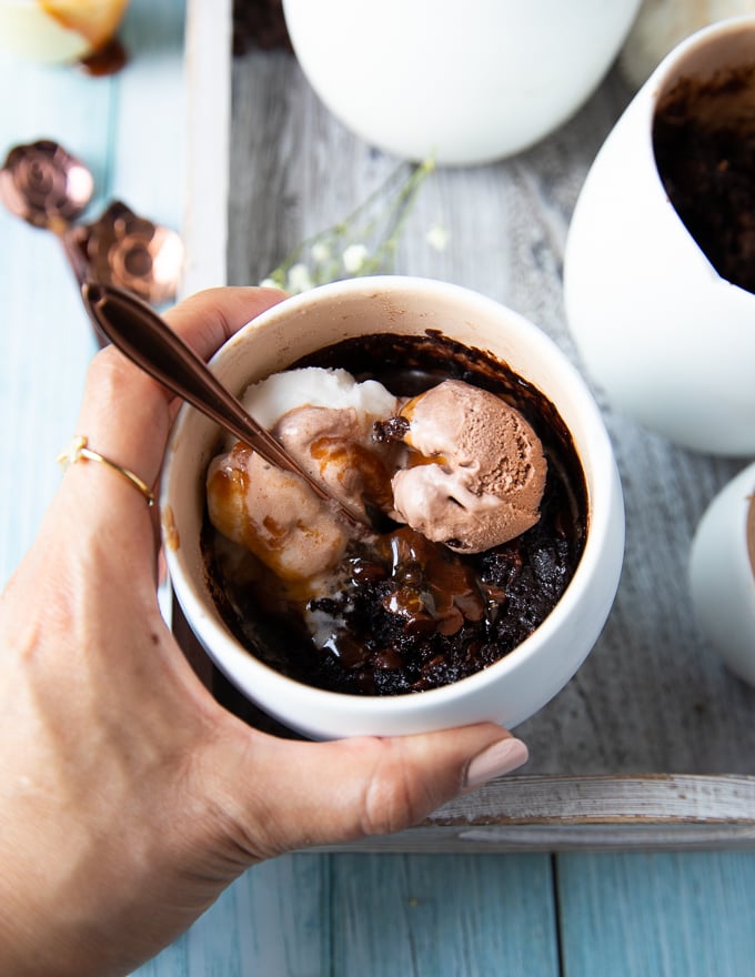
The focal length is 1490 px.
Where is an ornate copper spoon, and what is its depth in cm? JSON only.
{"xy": [188, 376], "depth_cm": 33.3}
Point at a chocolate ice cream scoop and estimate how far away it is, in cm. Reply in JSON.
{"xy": [467, 469], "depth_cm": 35.2}
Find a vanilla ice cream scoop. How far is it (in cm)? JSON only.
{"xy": [322, 452], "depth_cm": 35.5}
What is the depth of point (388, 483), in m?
0.365
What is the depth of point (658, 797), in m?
0.382
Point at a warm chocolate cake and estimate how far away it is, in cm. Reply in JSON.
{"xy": [409, 573], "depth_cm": 35.9}
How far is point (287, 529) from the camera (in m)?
0.354
